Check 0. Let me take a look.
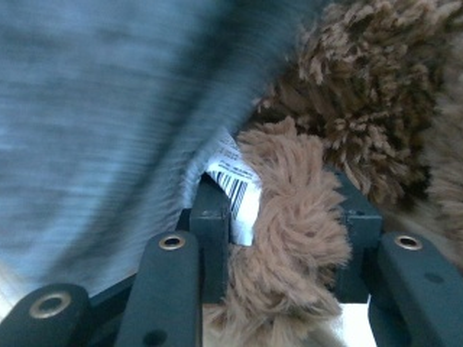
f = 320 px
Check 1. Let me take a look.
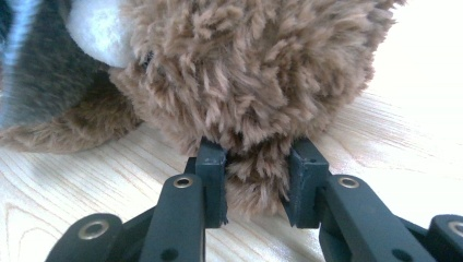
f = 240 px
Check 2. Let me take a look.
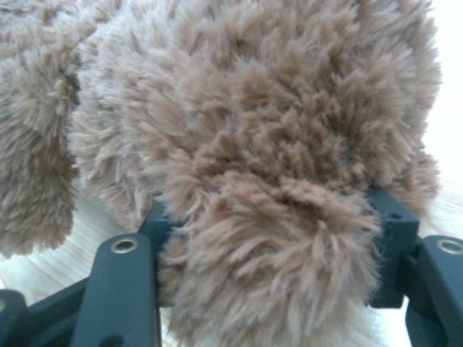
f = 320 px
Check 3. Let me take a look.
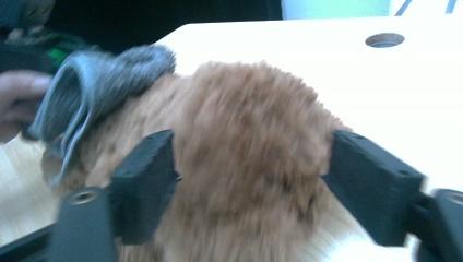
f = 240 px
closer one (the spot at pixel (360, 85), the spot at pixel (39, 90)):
The spot at pixel (39, 90).
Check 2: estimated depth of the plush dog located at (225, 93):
7.7 centimetres.
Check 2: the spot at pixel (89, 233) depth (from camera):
19.8 centimetres.
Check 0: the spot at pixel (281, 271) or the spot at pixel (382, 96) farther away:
The spot at pixel (382, 96).
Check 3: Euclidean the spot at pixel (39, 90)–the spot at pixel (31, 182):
18.2 centimetres.
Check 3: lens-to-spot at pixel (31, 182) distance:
33.2 centimetres.
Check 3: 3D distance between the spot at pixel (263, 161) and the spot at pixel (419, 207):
8.4 centimetres.
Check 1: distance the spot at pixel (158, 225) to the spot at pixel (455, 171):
12.4 centimetres.
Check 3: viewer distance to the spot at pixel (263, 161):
14.2 centimetres.
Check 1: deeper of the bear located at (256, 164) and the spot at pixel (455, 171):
The spot at pixel (455, 171).
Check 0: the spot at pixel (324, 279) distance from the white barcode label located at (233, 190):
3.1 centimetres.
